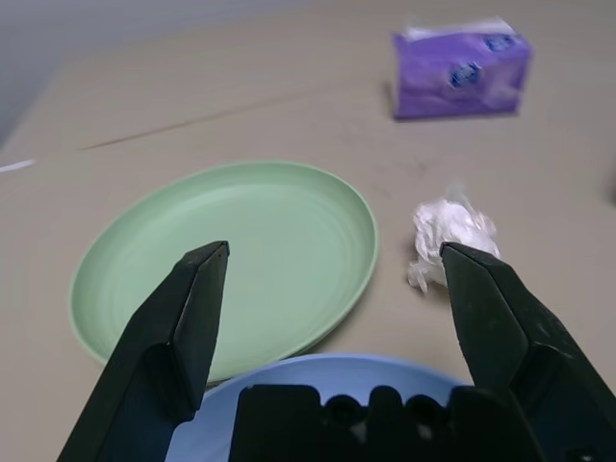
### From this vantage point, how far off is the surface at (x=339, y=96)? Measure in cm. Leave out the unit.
46.8

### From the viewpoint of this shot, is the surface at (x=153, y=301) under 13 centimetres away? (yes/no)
yes

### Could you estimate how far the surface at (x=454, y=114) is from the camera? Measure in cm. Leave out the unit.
37.4

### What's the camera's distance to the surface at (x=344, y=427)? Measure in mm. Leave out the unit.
56

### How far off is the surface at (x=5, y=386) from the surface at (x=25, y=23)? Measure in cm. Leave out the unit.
115.0

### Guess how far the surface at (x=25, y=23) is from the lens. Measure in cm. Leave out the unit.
98.4

